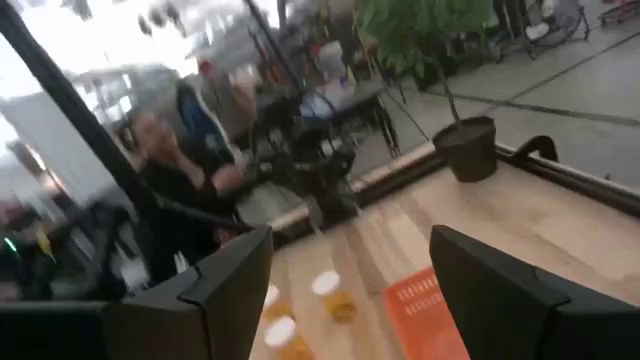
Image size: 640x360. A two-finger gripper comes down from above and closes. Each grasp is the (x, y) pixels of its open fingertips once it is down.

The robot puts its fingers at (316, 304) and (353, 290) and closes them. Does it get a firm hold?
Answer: Yes

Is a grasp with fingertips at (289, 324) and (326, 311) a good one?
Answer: No

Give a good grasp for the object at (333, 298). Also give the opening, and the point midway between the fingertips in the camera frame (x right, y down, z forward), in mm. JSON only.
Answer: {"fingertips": [[317, 308], [351, 285]], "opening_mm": 62, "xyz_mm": [20, 175, 492]}

